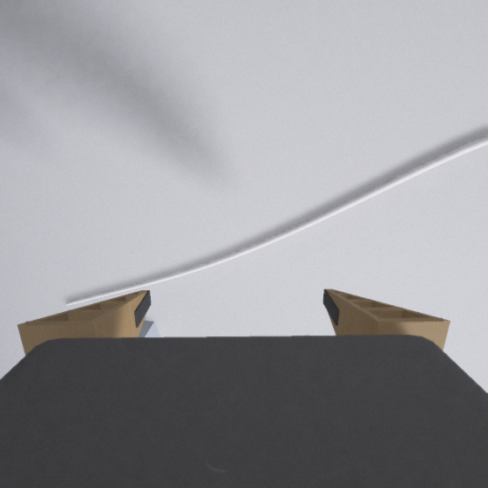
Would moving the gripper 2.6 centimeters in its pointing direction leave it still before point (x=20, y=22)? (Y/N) Y.
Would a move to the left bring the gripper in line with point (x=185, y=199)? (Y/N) Y.
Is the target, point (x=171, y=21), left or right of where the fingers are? Left.
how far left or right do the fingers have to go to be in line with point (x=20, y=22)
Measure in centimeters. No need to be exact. 10 centimeters left.
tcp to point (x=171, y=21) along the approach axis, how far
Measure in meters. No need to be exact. About 0.03 meters.
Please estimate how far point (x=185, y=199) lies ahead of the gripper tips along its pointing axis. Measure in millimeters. About 54 millimeters.
